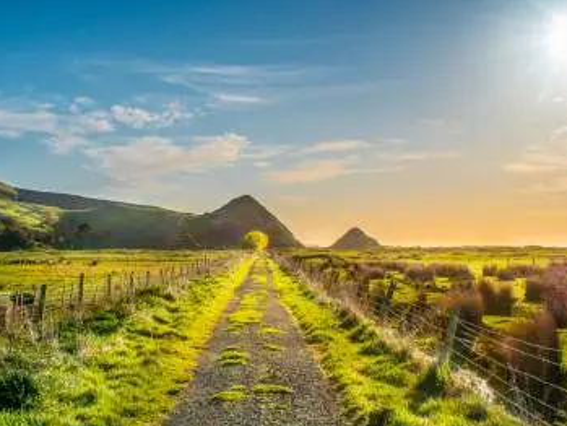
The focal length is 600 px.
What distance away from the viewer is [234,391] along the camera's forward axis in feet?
42.3

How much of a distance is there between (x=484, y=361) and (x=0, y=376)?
42.9 ft

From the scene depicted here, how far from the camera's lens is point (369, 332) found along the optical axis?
61.9 ft

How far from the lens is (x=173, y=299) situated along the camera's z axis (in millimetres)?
28042

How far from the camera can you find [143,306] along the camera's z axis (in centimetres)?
2335

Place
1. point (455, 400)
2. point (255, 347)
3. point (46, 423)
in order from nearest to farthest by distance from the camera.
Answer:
point (46, 423) → point (455, 400) → point (255, 347)

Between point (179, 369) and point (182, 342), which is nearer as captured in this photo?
point (179, 369)

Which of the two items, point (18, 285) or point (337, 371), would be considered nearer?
point (337, 371)

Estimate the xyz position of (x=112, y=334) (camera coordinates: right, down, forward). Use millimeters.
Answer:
(-5048, 3598, 17274)

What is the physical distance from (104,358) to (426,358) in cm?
792

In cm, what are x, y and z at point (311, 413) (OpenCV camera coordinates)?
(54, 392, 1145)

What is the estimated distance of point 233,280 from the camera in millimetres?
51324

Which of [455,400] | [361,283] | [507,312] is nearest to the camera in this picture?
[455,400]

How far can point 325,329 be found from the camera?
21884mm

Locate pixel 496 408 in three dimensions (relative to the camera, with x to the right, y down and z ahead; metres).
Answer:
(3.79, 3.51, 10.63)

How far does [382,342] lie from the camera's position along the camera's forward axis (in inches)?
669

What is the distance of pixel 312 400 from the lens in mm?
12458

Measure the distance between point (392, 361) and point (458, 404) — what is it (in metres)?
4.36

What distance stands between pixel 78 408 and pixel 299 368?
6.82 meters

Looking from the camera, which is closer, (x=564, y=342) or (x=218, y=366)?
(x=218, y=366)

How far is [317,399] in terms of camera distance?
12619 millimetres

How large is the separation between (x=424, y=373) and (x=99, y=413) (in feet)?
22.9

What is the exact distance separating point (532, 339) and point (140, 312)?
13.1 m
